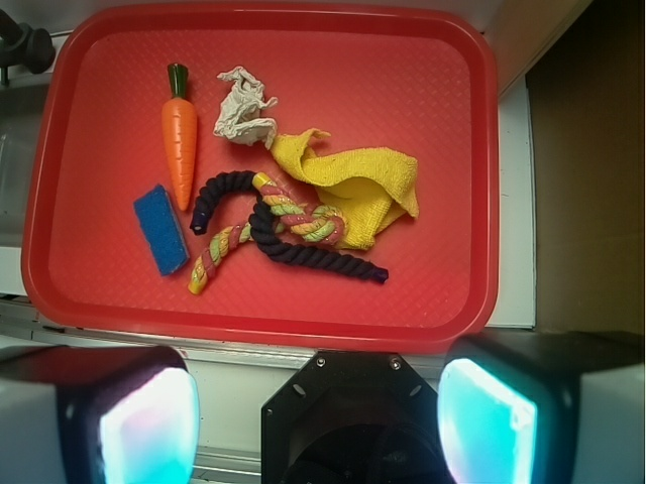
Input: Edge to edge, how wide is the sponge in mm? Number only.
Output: 32
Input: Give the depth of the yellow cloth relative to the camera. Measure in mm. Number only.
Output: 263
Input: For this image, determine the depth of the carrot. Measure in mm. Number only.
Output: 287
